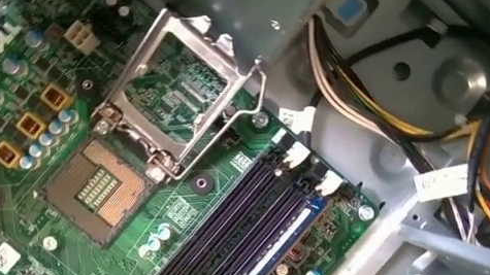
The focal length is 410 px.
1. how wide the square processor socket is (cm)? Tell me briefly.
Approximately 4.1 centimetres.
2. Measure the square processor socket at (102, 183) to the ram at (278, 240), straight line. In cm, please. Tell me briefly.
9.1 centimetres
